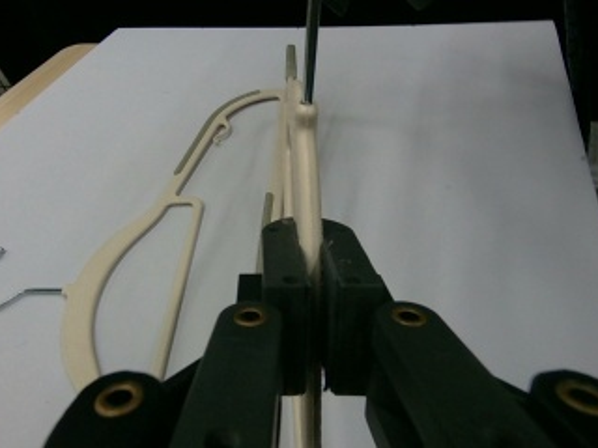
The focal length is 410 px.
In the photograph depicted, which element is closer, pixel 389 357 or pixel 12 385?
pixel 389 357

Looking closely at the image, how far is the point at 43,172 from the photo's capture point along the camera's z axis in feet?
1.05

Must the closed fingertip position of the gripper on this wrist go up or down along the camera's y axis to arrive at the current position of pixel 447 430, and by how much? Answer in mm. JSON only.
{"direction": "down", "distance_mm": 17}

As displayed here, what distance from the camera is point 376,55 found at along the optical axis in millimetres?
399

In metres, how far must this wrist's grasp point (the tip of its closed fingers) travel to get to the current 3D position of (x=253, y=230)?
0.15

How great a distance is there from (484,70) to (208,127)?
0.25 meters

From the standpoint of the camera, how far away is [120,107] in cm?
37.7

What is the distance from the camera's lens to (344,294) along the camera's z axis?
7.8 centimetres

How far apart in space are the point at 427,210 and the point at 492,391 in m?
0.22

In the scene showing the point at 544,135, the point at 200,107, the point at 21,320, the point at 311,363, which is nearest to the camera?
the point at 311,363

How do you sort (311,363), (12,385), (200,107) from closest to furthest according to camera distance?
(311,363)
(12,385)
(200,107)

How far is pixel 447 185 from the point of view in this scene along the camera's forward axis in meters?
0.28

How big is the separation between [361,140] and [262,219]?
0.10 m

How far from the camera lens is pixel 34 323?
22.7 cm

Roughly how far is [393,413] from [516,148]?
0.28 metres

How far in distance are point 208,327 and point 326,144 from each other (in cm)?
16.8

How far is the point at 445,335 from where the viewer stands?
2.67 inches

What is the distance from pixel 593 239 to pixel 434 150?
0.11m

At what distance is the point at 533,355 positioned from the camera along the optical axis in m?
0.20

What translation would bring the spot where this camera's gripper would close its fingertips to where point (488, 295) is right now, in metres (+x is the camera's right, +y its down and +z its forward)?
(0.099, 0.031, 0.109)

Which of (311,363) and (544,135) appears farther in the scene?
(544,135)

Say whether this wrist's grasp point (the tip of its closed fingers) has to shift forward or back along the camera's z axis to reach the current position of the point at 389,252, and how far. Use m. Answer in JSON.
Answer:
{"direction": "forward", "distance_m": 0.131}

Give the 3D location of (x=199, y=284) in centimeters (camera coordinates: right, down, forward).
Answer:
(-6.0, 3.6, 23.8)

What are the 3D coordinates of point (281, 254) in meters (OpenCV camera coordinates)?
(-0.004, 0.007, 0.091)

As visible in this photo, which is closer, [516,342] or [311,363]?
[311,363]

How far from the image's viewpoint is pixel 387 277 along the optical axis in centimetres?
23.4

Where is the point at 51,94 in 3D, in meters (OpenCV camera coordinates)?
(-0.260, -0.137, 0.406)
